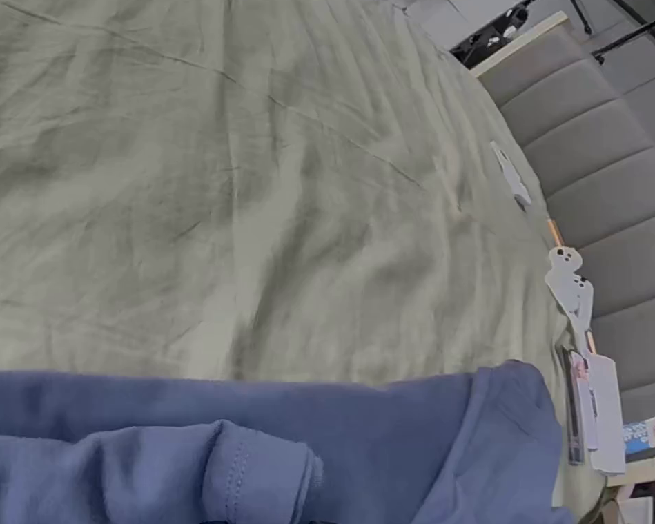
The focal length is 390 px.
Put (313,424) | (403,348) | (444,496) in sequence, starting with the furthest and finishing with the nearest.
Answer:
(403,348) → (444,496) → (313,424)

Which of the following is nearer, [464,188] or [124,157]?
[124,157]

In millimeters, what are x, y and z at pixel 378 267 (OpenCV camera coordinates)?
(32, 3, 246)

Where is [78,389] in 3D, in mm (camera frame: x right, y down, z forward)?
(-74, 35, 96)

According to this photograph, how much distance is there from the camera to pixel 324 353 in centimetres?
17.9

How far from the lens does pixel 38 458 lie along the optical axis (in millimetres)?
76

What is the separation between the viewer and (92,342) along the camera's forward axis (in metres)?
0.11

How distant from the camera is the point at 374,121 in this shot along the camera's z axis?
35.5 cm

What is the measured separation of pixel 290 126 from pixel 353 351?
0.15 metres

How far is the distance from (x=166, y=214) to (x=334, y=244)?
0.322 ft

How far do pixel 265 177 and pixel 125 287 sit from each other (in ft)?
0.34

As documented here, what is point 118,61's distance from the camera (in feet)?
0.58

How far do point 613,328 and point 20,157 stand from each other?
0.96 metres

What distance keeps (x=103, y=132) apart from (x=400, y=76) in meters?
0.45

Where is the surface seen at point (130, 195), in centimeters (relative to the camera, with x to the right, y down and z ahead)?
(-7.8, -3.0, 14.5)

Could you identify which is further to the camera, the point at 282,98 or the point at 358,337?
the point at 282,98

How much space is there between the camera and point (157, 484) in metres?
0.09

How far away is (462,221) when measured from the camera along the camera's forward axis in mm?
398

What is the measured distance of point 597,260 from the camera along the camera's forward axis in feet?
2.55

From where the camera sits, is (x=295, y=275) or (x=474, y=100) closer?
(x=295, y=275)

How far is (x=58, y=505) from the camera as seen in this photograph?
2.79 inches

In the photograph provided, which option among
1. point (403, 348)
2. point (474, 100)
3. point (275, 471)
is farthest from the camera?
point (474, 100)

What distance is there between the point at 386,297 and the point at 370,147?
0.14 metres
